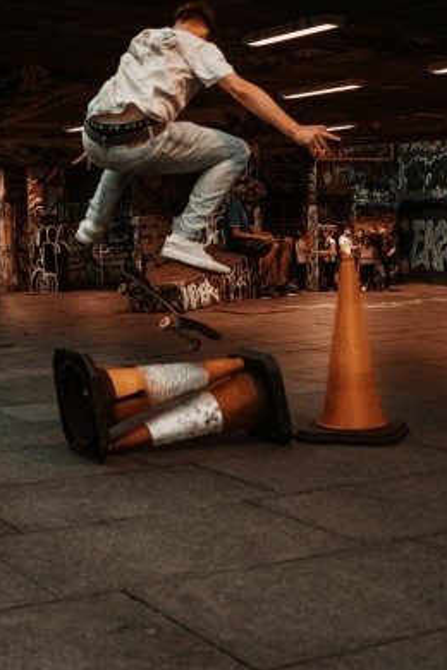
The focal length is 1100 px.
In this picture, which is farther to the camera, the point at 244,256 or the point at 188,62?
the point at 244,256

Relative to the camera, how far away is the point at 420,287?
97.9 feet

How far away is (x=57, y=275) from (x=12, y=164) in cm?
364

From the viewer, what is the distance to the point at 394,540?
428cm

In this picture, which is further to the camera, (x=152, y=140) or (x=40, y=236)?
(x=40, y=236)

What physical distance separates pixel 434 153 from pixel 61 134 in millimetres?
11594

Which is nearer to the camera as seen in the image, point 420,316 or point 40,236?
point 420,316

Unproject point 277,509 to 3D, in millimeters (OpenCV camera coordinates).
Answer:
(230, 742, 4757)

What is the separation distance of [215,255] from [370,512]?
1588cm

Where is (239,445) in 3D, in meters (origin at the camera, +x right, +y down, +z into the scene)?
(0.09, 0.62, 6.21)

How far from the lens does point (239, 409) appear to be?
240 inches

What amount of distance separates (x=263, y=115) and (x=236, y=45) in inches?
402

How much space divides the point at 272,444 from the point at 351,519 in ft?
5.50

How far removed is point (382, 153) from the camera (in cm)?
3349

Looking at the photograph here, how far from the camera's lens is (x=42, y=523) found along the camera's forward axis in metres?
4.56

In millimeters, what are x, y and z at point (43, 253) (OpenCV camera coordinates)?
(-5376, -2441, 32569)

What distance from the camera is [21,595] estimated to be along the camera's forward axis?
3.65 metres

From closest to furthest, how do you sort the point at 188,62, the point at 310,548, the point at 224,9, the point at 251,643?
the point at 251,643 < the point at 310,548 < the point at 188,62 < the point at 224,9

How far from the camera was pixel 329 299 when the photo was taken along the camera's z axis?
20279 mm

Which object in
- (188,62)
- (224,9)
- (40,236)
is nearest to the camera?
(188,62)

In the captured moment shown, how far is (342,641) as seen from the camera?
128 inches

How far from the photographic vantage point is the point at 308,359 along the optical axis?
10684 millimetres

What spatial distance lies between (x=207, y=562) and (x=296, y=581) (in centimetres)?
37
